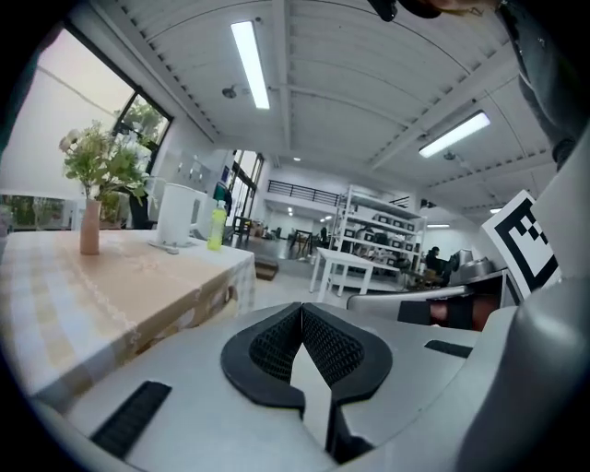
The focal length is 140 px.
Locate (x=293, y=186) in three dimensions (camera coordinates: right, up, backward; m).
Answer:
(-0.154, 1.507, -4.198)

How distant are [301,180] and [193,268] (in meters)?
4.29

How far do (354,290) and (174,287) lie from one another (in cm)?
274.0

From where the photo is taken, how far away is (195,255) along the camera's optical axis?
1.362 ft

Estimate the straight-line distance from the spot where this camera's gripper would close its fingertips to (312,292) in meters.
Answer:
2.24

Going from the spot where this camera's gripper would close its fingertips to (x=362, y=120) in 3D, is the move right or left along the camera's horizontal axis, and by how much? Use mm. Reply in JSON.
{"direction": "right", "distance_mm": 997}

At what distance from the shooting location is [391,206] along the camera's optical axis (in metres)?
2.27

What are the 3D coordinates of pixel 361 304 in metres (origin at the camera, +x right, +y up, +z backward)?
(0.052, -0.057, -0.102)

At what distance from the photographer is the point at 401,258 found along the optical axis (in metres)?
2.71

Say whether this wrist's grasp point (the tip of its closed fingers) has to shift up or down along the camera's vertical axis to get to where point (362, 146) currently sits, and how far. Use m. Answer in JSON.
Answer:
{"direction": "up", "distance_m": 1.813}

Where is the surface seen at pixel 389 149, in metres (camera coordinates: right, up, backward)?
(1.663, 1.566, -2.059)

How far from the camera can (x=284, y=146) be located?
9.182 feet

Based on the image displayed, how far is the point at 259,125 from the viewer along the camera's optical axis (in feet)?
7.60

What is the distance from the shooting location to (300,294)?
6.697 feet

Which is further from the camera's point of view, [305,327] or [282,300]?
[282,300]

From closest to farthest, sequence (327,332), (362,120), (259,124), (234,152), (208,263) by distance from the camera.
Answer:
(327,332)
(208,263)
(362,120)
(259,124)
(234,152)

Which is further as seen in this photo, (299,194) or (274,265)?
(299,194)

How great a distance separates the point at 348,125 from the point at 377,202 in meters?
1.43

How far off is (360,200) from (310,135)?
1.62 m

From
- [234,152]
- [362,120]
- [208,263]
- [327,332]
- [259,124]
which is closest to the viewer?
[327,332]

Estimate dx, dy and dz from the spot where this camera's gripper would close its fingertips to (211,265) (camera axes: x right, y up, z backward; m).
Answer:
(-0.273, -0.038, -0.271)

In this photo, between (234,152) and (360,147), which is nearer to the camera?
(360,147)

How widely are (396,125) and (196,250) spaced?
9.204ft

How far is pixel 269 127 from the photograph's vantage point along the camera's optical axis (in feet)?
7.68

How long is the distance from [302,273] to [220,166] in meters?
3.49

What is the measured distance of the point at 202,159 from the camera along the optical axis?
8.299 ft

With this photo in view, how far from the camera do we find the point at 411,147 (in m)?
1.85
